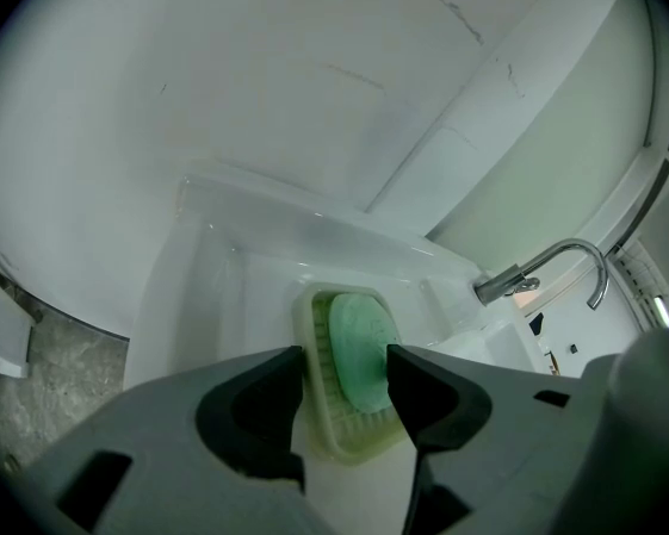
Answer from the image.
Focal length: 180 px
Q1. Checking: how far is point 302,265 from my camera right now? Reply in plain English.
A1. It's 15.8 cm away.

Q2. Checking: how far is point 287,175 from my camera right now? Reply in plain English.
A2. It's 14.0 cm away.

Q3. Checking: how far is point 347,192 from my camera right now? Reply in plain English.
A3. It's 16.0 cm away.

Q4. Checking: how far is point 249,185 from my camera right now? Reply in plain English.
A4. It's 12.1 cm away.

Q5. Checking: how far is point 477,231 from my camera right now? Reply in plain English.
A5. It's 45.7 cm away.

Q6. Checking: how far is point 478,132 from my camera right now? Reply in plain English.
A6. It's 11.5 cm away.

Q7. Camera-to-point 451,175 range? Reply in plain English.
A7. I'd say 15.3 cm.

